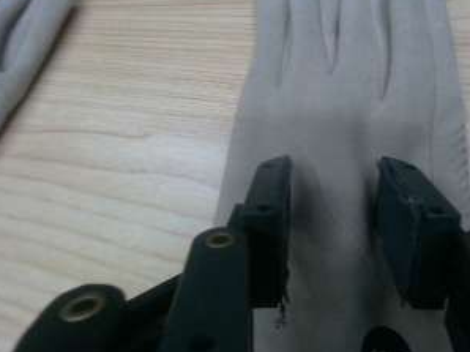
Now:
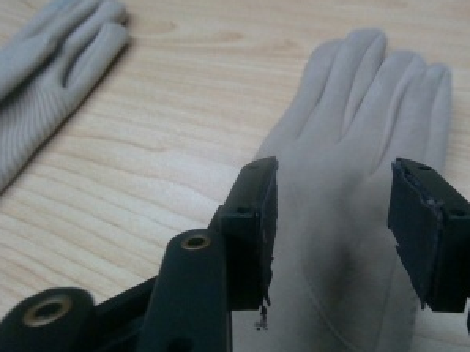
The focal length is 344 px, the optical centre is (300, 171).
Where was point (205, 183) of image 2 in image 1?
[209, 171]
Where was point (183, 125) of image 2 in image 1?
[166, 101]
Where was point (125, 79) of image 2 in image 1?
[80, 53]
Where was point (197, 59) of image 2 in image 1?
[168, 16]
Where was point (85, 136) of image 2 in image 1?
[43, 131]
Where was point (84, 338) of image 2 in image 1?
on the gripper
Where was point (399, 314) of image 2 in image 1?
out of view
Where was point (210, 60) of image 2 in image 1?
[185, 16]
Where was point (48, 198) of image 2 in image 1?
[8, 217]
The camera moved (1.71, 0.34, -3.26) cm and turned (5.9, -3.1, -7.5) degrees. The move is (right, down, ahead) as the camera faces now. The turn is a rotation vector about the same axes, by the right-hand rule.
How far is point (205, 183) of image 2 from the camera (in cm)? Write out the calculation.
In image 1: (209, 171)
Lens distortion: small
Without the rotation = (209, 171) rotated by (-5.9, 3.1, 7.5) degrees = (227, 196)
Shift in x = 227 - 205 = 22 px
Pixels from centre = 227 - 300 = -73 px
Depth = (focal length · move right - pixels from centre · move ahead) / shift = (344 · 1.71 - (-73) · (-3.26)) / 22 = (588.24 - 237.98) / 22 = 350.26 / 22 = 15.9 cm
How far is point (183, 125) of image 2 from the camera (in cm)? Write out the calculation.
In image 1: (166, 101)
Lens distortion: small
Without the rotation = (166, 101) rotated by (-5.9, 3.1, 7.5) degrees = (197, 123)
Shift in x = 197 - 183 = 14 px
Pixels from centre = 197 - 300 = -103 px
Depth = (focal length · move right - pixels from centre · move ahead) / shift = (344 · 1.71 - (-103) · (-3.26)) / 14 = (588.24 - 335.78) / 14 = 252.46 / 14 = 18.0 cm
